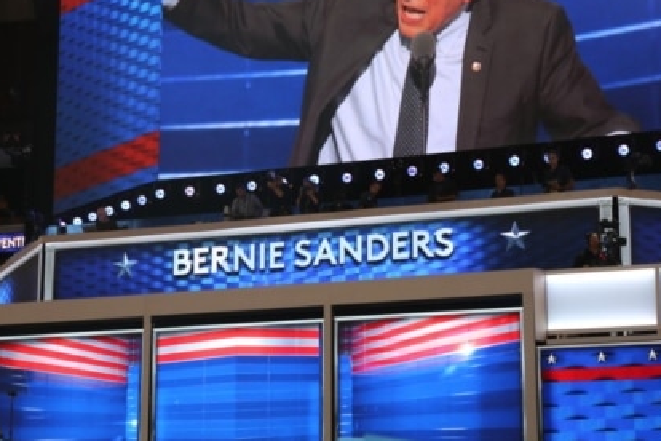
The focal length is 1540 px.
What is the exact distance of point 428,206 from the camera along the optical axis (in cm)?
1072

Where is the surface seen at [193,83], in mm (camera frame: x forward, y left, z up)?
(16319, 1443, 1443)

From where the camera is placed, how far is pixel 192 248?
11285 mm

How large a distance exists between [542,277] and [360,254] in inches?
57.8

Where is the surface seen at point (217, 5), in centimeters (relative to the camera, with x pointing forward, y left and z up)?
(1650, 120, 229)

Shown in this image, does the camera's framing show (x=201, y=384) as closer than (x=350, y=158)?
Yes

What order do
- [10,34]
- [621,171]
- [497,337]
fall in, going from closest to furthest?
[497,337]
[621,171]
[10,34]

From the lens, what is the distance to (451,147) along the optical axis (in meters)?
14.9

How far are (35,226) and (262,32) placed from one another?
10.5 ft

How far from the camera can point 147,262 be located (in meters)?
11.4

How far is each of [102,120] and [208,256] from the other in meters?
5.88

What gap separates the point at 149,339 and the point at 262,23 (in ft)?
20.7

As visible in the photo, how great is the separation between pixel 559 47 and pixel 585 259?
5274mm

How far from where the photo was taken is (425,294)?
10.2 metres

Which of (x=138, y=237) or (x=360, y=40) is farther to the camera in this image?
(x=360, y=40)

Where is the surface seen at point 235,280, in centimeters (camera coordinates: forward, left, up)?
(1117, 69, -43)

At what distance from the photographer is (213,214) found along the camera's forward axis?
52.6 ft

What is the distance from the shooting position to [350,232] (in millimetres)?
10869

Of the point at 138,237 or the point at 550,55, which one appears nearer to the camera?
the point at 138,237

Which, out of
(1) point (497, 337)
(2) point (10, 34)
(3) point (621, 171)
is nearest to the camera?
(1) point (497, 337)

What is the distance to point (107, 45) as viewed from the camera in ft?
55.7

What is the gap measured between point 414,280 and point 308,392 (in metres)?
1.04

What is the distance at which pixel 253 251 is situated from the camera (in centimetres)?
1113
